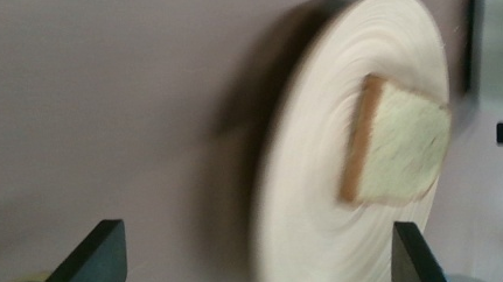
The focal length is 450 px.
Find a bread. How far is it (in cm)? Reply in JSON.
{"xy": [402, 127], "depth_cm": 42.6}
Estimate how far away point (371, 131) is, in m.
0.387
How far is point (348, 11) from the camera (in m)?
0.334
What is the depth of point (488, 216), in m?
0.919
